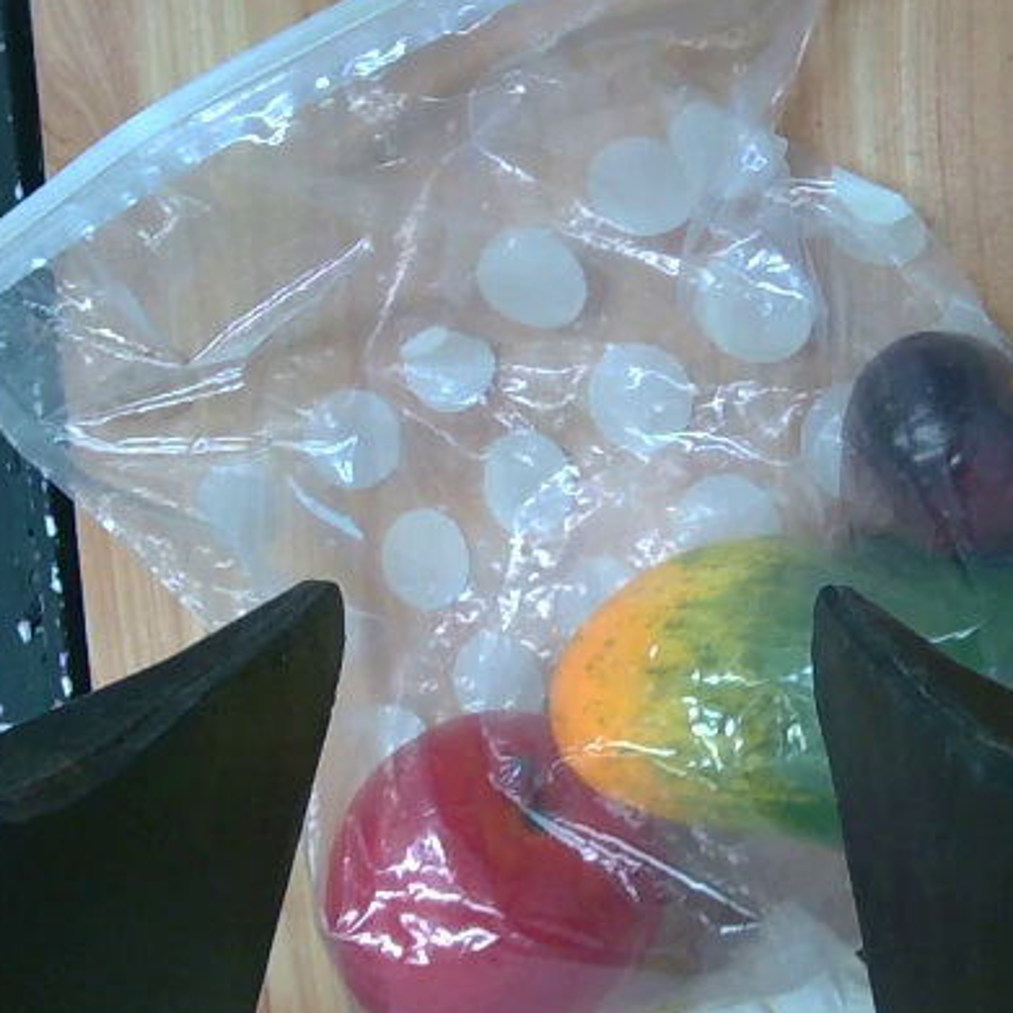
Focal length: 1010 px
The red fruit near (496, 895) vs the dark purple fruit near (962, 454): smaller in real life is the dark purple fruit.
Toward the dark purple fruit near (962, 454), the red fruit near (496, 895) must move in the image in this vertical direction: up.
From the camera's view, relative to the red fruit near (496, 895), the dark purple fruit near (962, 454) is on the right.
